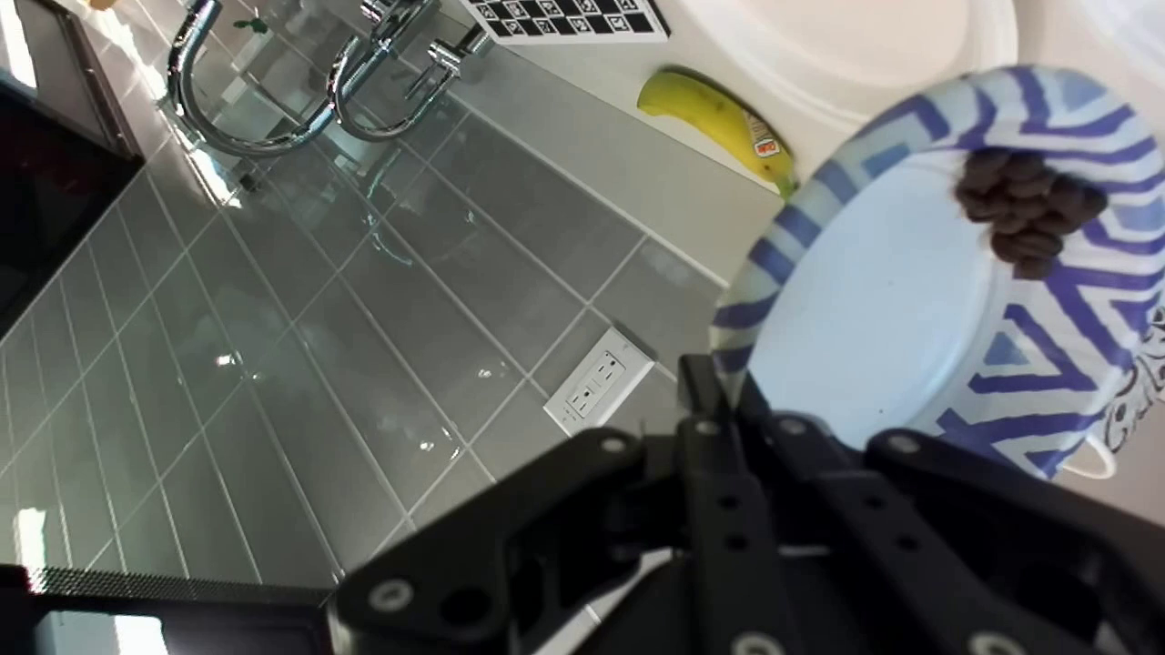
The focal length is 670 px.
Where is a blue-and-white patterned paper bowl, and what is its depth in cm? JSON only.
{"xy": [1069, 337], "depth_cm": 18.2}
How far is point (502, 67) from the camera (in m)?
1.006
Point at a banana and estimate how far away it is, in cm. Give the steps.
Location: (677, 96)
Opposite edges: (648, 81), (793, 169)
Size in pixels = √((793 - 648)² + (169 - 81)²) = 170 px
True size ≈ 14.9 cm
Depth = focal length · true size / size in pixels = 670 · 14.9 / 170 = 58.7 cm
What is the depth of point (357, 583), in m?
0.086
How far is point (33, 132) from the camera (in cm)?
159.6
